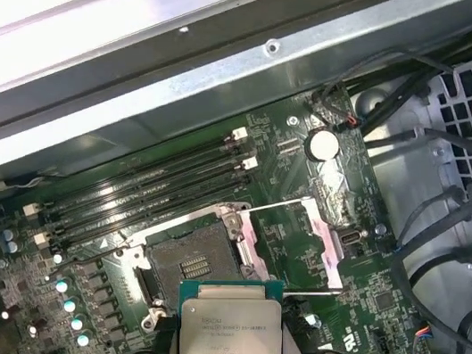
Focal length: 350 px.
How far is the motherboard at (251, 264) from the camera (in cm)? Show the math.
True span ~ 28.6 cm
Opposite edges: (11, 339), (387, 222)
Span in the image = sqrt((387 - 11)**2 + (339 - 222)**2) = 394 px
Distance from the camera = focal length * true span / span in the image = 350 * 28.6 / 394 = 25.4 cm
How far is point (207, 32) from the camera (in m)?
0.099
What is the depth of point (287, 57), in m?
0.101
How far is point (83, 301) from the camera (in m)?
0.256
